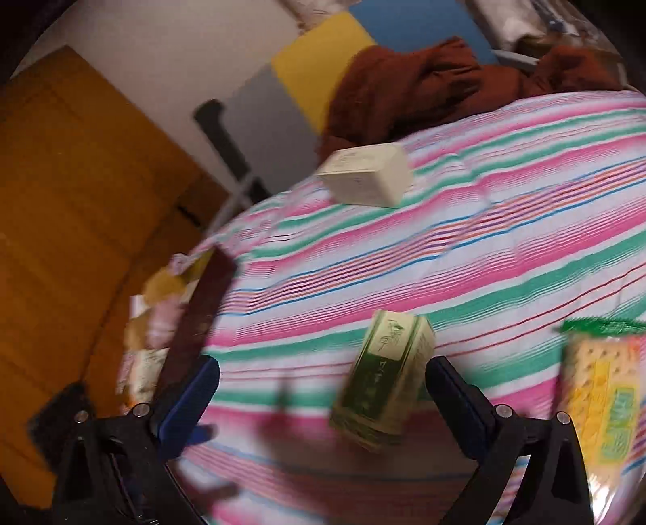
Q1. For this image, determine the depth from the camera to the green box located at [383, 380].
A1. 0.120 m

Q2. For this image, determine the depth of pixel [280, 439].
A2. 0.148 m

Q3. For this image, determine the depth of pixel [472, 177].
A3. 0.196 m

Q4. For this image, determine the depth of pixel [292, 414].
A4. 0.157 m

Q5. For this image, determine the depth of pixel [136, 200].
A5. 1.000 m

